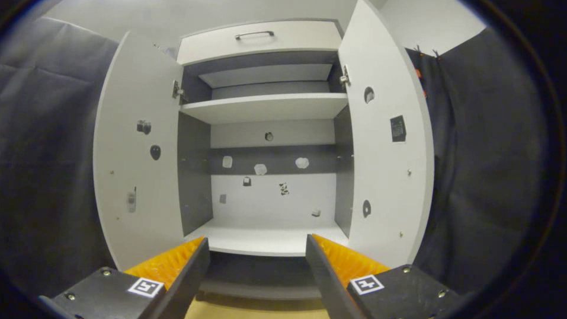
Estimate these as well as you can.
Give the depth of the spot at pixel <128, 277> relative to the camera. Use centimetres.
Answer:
about 5.3 centimetres
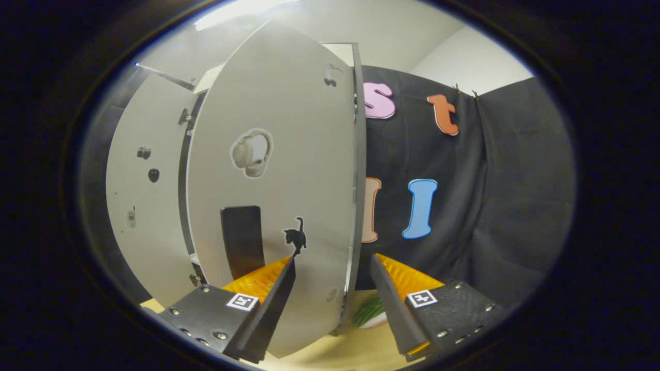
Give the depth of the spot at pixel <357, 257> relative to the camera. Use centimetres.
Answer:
about 29.8 centimetres
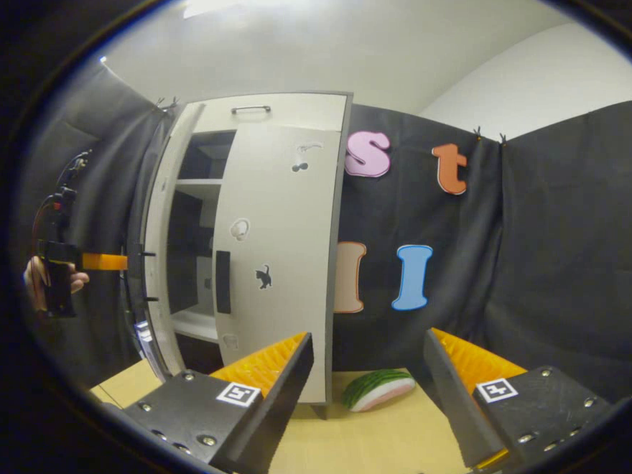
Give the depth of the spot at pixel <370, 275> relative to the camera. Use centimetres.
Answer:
about 84.2 centimetres
